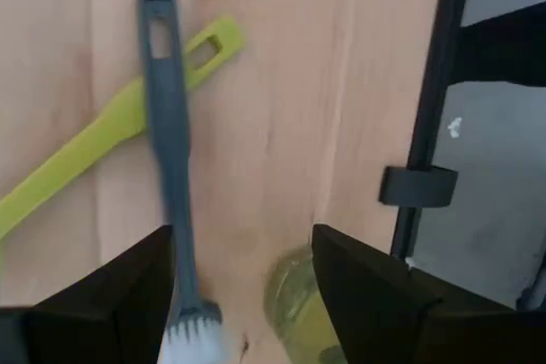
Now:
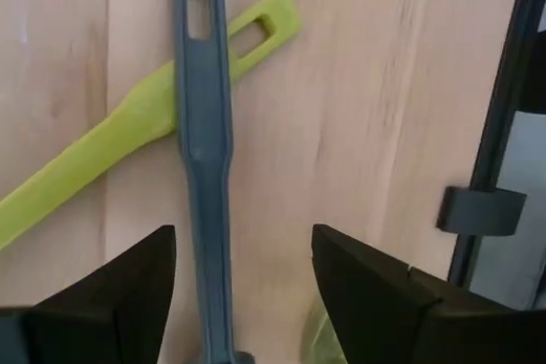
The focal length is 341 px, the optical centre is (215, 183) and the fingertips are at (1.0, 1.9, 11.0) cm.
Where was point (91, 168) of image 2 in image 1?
[83, 160]
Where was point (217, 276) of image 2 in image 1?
[183, 240]
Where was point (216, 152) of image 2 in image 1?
[179, 147]
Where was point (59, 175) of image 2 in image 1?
[60, 164]
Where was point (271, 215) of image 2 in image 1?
[231, 192]
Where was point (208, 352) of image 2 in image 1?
[178, 300]
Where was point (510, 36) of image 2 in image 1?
[436, 34]
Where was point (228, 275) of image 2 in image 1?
[192, 239]
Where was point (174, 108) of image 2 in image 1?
[144, 112]
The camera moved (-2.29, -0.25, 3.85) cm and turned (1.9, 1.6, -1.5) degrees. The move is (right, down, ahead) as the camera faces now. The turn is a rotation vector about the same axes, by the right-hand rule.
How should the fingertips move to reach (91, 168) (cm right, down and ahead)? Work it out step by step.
In image 1: (83, 160)
Lens distortion: small, but the point shifts too little to triangulate reliably
Depth by eye ≈ 12.0 cm
Right of the camera = (x - centre x) × depth / focal length = (91 - 215) × 12.0 / 341 = -4.4 cm
Down from the camera = (y - centre y) × depth / focal length = (168 - 183) × 12.0 / 341 = -0.5 cm
Offset = (right, down, depth) - fingertips = (-4.4, -0.5, 12.0) - (1.0, 1.9, 11.0) = (-5.4, -2.4, 1.0) cm
Between the fingers? no
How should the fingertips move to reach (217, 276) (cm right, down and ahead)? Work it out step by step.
In image 1: (183, 240)
Lens distortion: small
Corrected for the turn = (183, 240) rotated by (-1.9, -1.6, 1.5) degrees = (171, 251)
Parallax in x = 171 - 217 = -46 px
Pixels from centre = 171 - 215 = -44 px
Depth = (focal length × move right - pixels from centre × move ahead) / parallax = (341 × (-2.29) - (-44) × 3.85) / (-46) = (-780.89 - (-169.4)) / (-46) = -611.49 / (-46) = 13.3 cm
Right of the camera = (x - centre x) × depth / focal length = (217 - 215) × 13.3 / 341 = 0.1 cm
Down from the camera = (y - centre y) × depth / focal length = (276 - 183) × 13.3 / 341 = 3.6 cm
Offset = (right, down, depth) - fingertips = (0.1, 3.6, 13.3) - (1.0, 1.9, 11.0) = (-0.9, 1.7, 2.3) cm
Between the fingers? no
